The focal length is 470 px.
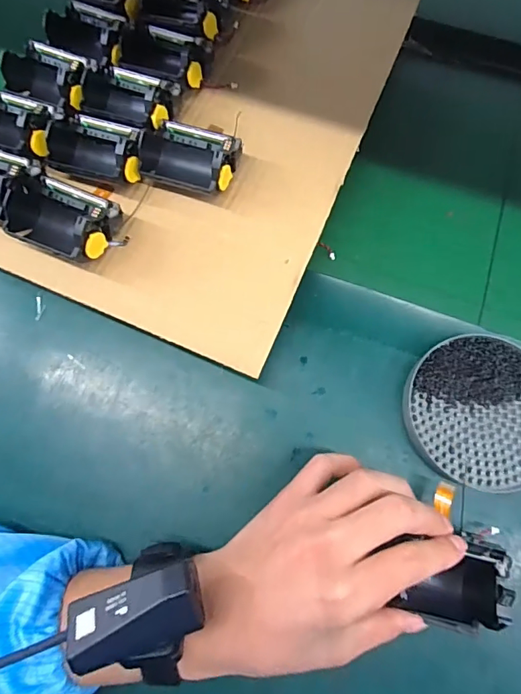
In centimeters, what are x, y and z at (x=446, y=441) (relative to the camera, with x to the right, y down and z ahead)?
(14.1, 6.9, 36.5)

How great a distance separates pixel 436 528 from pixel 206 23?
0.428 meters

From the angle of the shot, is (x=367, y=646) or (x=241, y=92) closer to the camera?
(x=367, y=646)

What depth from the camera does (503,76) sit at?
472 mm

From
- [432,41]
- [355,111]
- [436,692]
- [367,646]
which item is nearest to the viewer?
[367,646]

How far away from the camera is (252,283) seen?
1.154 feet

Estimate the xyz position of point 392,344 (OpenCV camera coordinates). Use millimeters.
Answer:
(109, -4, 388)

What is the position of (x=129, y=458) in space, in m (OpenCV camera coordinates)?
(-0.102, 0.084, 0.373)

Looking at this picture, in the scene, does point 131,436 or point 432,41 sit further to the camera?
point 432,41

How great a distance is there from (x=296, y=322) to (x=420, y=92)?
285mm

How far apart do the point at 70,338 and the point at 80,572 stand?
0.176 metres

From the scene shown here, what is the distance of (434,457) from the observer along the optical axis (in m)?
0.362

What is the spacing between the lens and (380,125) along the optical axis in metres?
0.444

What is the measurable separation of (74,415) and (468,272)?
1.187ft

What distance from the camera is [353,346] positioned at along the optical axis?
38.8 centimetres

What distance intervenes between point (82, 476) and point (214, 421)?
4.28 inches

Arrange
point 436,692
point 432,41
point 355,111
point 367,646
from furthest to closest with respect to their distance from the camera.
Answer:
1. point 432,41
2. point 355,111
3. point 436,692
4. point 367,646

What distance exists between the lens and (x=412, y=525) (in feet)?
0.908

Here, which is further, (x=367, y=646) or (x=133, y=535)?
(x=133, y=535)

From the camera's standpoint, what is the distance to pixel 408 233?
42.7 centimetres

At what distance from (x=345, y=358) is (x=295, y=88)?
24.7 cm

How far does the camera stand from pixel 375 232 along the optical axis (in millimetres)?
424

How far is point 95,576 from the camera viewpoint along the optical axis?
327mm
